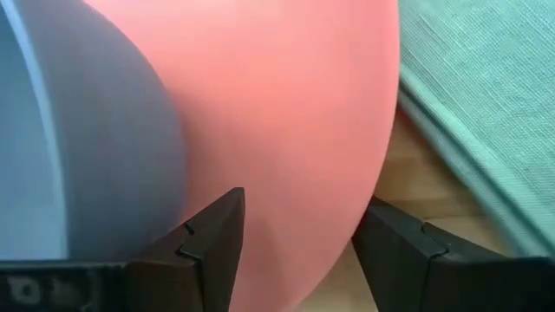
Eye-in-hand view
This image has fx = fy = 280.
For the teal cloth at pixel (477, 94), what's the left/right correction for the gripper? Right: 50 millimetres
